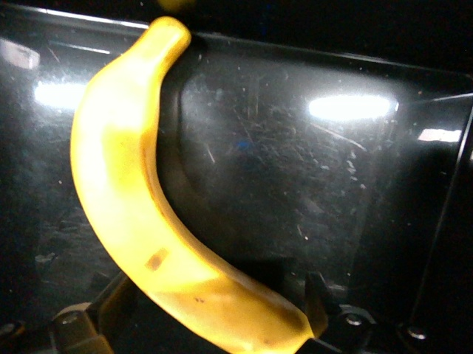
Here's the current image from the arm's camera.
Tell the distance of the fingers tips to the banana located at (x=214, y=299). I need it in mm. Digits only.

29

